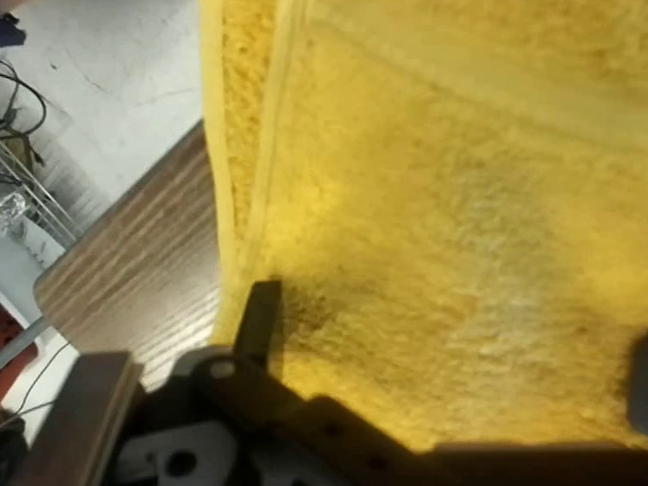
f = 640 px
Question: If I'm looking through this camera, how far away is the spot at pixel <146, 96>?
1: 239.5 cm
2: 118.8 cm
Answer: 2

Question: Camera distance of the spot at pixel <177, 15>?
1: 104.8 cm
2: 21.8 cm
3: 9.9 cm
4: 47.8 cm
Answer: 1

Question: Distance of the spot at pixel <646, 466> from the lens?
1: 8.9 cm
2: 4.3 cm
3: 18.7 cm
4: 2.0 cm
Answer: 1

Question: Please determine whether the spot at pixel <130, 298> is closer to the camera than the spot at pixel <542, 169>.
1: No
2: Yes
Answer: 1

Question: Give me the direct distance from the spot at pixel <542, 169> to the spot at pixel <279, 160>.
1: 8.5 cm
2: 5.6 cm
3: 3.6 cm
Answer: 2

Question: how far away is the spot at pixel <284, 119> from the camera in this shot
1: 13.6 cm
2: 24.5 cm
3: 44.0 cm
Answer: 1

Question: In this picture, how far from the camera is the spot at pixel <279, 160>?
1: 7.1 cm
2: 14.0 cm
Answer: 2

